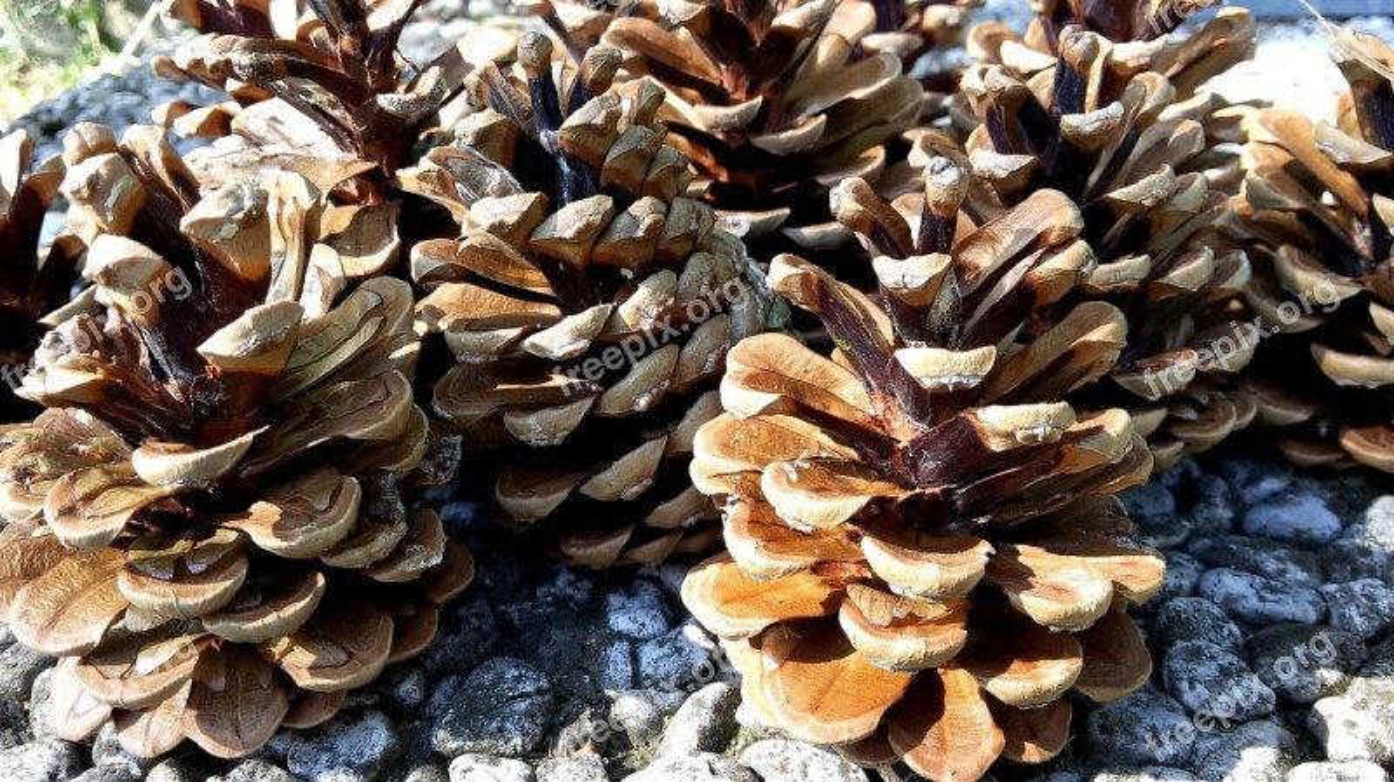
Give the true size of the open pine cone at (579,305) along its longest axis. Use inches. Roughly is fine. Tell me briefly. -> About 3 inches.
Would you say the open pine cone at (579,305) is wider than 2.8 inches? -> no
